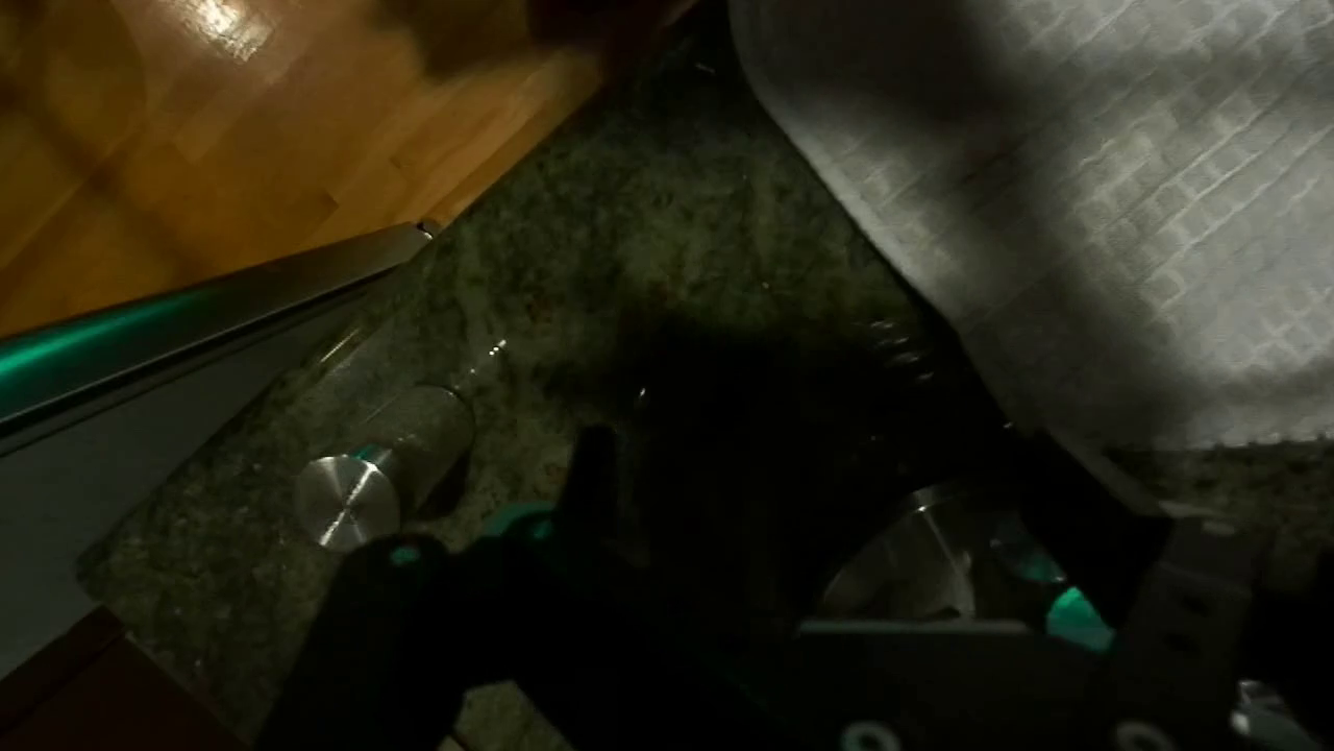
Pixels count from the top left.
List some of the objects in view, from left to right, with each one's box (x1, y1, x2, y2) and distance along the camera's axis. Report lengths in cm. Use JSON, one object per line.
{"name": "round metal lid", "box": [295, 455, 401, 553], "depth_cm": 29.6}
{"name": "white textured towel", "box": [732, 0, 1334, 447], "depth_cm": 31.9}

